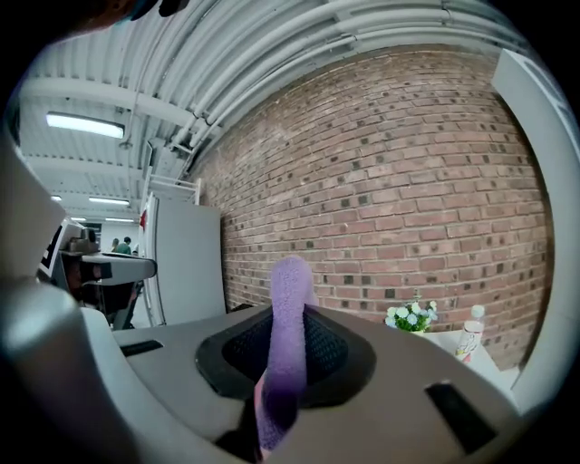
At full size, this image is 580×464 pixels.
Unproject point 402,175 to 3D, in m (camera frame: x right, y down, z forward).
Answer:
(0.477, -0.258, 0.451)

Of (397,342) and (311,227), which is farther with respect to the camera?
(311,227)

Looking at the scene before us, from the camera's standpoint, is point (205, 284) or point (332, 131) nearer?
point (332, 131)

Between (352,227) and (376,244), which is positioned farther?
(352,227)

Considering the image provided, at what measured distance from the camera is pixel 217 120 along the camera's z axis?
105.8 centimetres

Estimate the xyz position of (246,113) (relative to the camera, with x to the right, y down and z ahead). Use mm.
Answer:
(-446, -1283, 1109)

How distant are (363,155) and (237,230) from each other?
96.3cm

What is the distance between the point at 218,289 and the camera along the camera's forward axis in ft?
3.260

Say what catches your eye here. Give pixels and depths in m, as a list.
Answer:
- cloth [291, 271]: 0.100 m

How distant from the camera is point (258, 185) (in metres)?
0.918

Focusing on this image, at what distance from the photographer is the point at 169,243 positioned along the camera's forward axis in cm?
71.6

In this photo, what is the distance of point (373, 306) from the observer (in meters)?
0.504

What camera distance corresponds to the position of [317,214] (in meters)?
0.671

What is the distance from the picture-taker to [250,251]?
3.087 ft

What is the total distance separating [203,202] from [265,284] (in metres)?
1.301

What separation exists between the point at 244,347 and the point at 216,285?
3.692 ft

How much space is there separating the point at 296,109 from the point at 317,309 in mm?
1165

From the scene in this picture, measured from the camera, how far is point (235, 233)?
1054 millimetres
